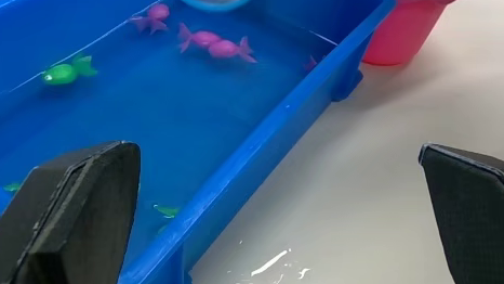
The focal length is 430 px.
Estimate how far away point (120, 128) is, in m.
0.291
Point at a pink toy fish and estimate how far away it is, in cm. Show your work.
Pixel: (222, 49)
Opposite edges: (209, 44), (251, 50)
Span in pixels = sqrt((251 - 209)^2 + (50 - 44)^2) = 42 px
Real span ≈ 3.5 cm
Depth = focal length * real span / span in pixels = 430 * 3.5 / 42 = 35.8 cm
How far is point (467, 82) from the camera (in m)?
0.393
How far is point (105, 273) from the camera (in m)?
0.075
